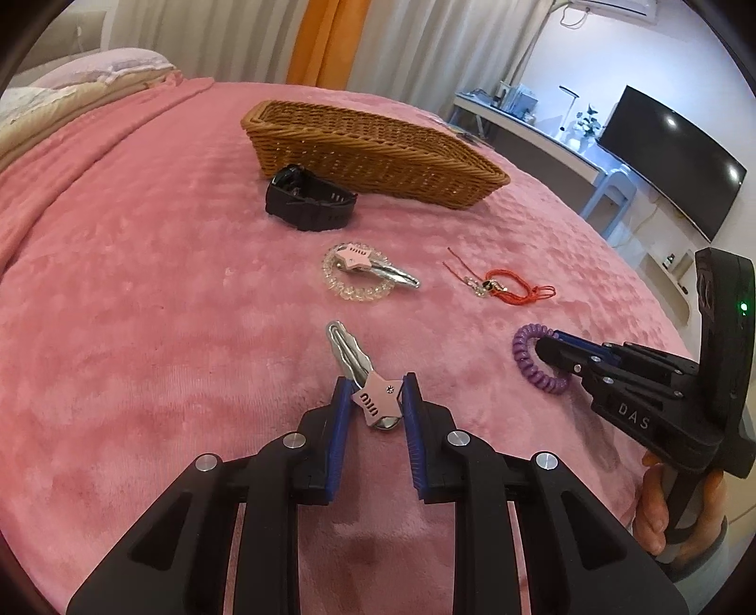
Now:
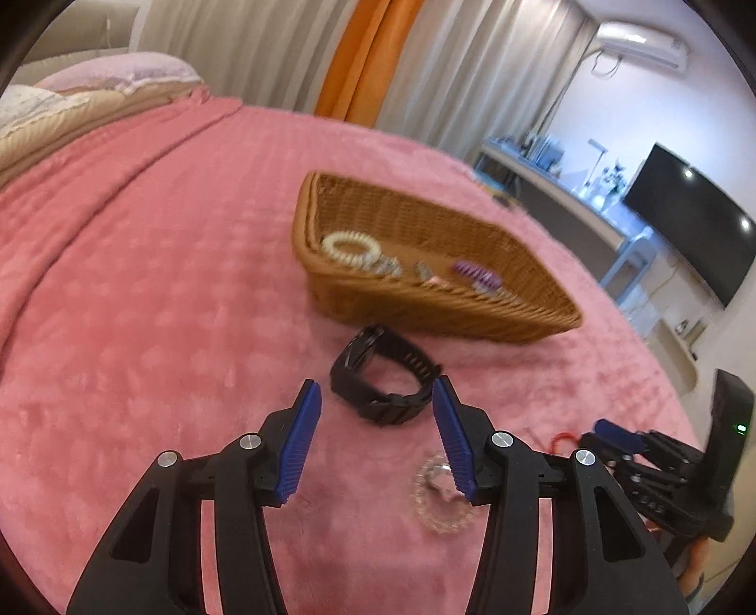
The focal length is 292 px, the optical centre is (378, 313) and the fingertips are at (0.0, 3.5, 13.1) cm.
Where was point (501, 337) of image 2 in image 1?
[428, 195]
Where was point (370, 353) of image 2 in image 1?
[298, 190]
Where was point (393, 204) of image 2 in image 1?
[336, 117]
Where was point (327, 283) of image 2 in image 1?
[264, 135]
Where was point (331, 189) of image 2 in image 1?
[282, 111]
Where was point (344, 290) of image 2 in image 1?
[278, 143]
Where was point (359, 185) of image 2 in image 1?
[305, 105]
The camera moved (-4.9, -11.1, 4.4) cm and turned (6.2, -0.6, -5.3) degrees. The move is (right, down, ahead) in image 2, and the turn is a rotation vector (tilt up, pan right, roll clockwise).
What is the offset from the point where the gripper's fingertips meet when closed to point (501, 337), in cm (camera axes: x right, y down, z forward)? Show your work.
In image 1: (428, 195)
Lens distortion: too large to triangulate
Depth ≈ 25.7 cm
Right of the camera ≈ 11.6 cm
Down from the camera ≈ 2.2 cm
From the fingertips = (right, down, depth) - fingertips = (11.6, 2.2, 25.7) - (0.0, 3.5, 13.1) = (11.6, -1.3, 12.6) cm
Is that point where the fingertips would close? no
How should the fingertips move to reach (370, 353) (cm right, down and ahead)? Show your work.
In image 1: (298, 190)
Lens distortion: too large to triangulate
Depth ≈ 18.7 cm
Right of the camera = (x - centre x) * depth / focal length = (370 - 378) * 18.7 / 292 = -0.5 cm
Down from the camera = (y - centre y) * depth / focal length = (353 - 313) * 18.7 / 292 = 2.6 cm
From the fingertips = (right, down, depth) - fingertips = (-0.5, 2.6, 18.7) - (0.0, 3.5, 13.1) = (-0.5, -0.9, 5.6) cm
Is that point where the fingertips would close? no
